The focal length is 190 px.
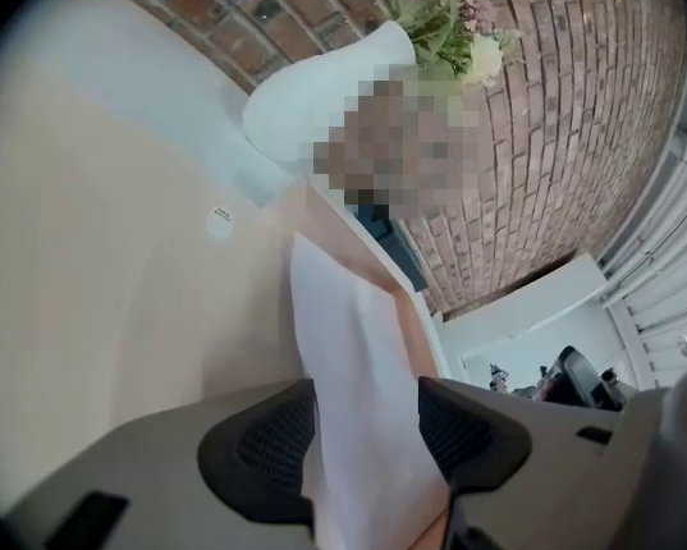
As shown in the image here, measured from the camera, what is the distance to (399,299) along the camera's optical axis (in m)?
0.245

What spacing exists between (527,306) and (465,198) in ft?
3.423

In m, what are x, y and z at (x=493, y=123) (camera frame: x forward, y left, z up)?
(0.302, -0.329, 0.357)

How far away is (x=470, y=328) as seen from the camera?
1.109m

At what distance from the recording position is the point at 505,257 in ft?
2.547

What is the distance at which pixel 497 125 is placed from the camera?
12.02 inches

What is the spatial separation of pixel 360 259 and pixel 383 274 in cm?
3.9

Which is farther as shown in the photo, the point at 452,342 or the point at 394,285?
the point at 452,342

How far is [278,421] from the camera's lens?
6.2cm

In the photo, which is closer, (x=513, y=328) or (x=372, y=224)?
(x=372, y=224)

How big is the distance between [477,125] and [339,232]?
0.445 metres

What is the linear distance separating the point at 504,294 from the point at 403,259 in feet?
4.409

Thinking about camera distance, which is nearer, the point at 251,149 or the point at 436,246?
the point at 251,149

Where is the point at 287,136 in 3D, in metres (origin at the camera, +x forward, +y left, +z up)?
(0.192, 0.066, 0.156)

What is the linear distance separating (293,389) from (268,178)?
0.652ft

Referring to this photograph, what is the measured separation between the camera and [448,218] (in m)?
0.541

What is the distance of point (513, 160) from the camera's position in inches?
14.72

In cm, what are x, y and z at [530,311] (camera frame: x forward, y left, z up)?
(90.9, -120.3, -22.5)

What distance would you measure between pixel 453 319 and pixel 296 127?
1.376 meters

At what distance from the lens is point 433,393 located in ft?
0.227

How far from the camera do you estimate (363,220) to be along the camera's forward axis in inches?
15.70

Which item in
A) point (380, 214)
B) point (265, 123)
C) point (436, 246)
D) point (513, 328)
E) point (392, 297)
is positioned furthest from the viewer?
point (513, 328)

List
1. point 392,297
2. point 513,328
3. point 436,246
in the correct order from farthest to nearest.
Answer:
point 513,328
point 436,246
point 392,297
